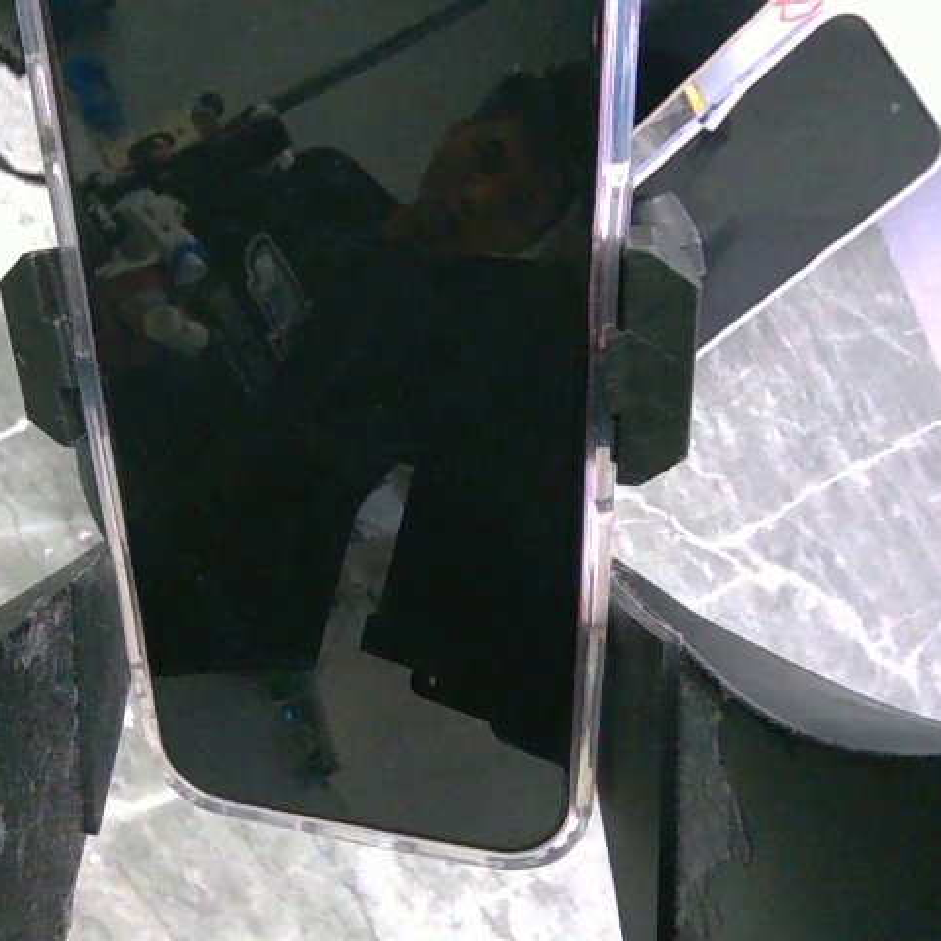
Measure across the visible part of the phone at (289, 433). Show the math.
Actual span: about 7.1 cm
Edge pixels: (89, 433), (606, 433)
Span in the image = 606 - 89 = 517 px
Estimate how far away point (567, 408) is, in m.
0.105
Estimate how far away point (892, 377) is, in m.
0.547
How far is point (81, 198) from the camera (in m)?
0.108
